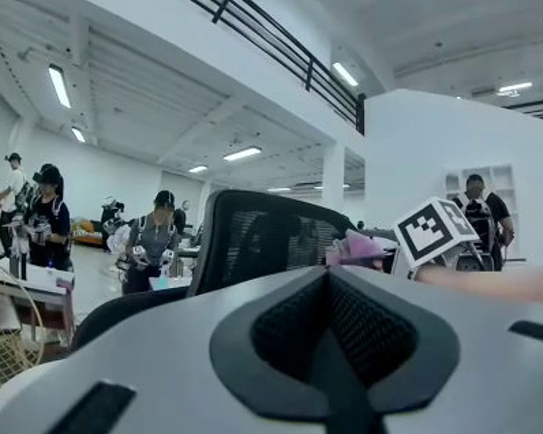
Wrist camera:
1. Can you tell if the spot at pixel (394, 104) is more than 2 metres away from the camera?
Yes.
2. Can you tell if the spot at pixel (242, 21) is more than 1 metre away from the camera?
Yes.
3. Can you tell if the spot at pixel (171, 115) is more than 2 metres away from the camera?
Yes.
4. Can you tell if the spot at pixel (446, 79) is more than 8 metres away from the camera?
No.
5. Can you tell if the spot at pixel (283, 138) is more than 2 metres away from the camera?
Yes.
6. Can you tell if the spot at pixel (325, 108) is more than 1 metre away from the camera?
Yes.
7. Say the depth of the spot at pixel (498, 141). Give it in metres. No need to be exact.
1.4 metres.
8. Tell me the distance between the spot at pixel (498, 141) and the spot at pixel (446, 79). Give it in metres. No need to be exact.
4.2 metres.
